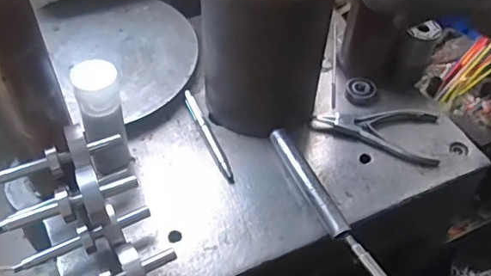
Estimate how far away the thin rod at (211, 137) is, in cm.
57.7
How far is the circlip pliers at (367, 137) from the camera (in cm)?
57.3
